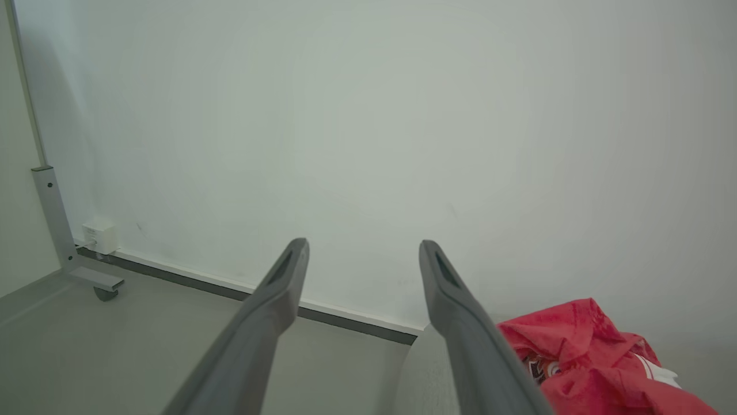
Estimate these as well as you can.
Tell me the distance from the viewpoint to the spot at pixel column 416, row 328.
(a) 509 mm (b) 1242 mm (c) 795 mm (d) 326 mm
c
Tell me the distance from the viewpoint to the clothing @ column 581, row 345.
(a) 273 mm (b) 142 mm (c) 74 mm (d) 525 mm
a
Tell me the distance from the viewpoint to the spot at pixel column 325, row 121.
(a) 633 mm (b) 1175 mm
a
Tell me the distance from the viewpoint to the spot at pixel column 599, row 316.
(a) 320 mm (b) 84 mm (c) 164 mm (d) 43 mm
a
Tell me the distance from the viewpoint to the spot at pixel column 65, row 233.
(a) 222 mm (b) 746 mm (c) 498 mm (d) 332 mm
b
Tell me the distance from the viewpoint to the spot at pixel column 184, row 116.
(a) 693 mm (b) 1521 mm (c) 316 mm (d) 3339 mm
a
